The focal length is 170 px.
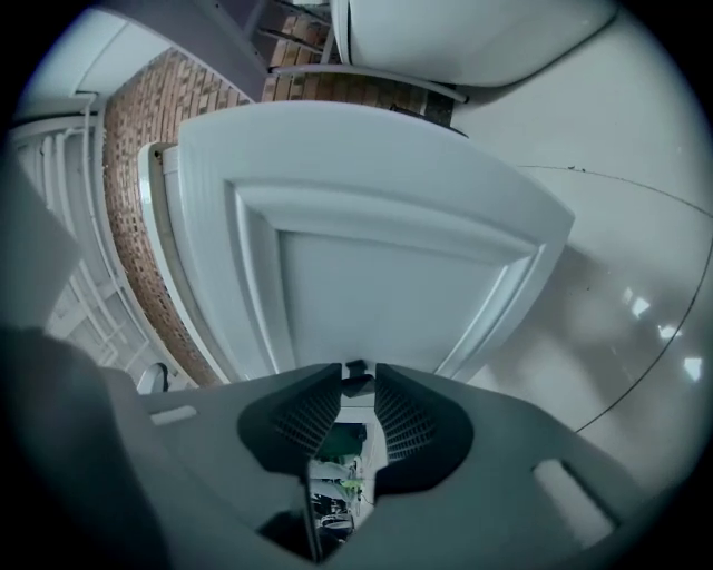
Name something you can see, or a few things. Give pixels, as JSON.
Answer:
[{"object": "small black knob", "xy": [354, 377]}]

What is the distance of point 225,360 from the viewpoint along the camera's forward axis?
0.469 m
